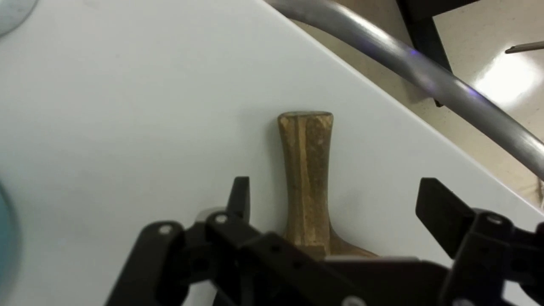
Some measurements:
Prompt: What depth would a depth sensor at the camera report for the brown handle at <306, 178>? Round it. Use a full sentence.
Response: The distance between the lens and the brown handle at <306, 178> is 19 cm.

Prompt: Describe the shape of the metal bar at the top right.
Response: long, rounded and slightly curved

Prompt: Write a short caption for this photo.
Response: Gripper over a brown wooden-looking handle on a white table

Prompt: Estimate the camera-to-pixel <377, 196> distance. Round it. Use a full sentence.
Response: Pixel <377, 196> appears at a camera distance of 21 cm.

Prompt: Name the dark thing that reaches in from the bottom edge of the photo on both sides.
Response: a robot gripper

